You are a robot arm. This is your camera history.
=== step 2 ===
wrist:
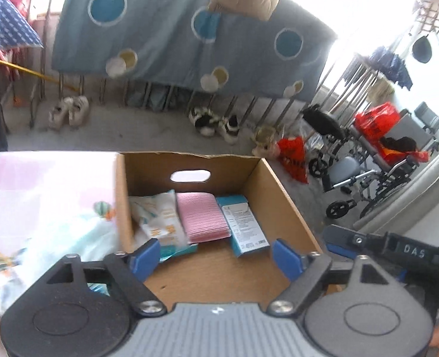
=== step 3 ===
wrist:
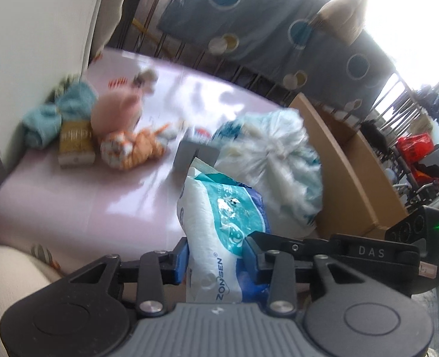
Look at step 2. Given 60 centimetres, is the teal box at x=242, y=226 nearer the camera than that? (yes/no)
yes
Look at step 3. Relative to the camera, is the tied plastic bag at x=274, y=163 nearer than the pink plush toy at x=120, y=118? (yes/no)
no
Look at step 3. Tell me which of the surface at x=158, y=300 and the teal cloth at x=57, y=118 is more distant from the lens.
the teal cloth at x=57, y=118
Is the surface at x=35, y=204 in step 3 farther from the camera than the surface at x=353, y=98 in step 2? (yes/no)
no
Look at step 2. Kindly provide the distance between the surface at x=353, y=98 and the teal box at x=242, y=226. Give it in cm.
roughly 196.4 centimetres
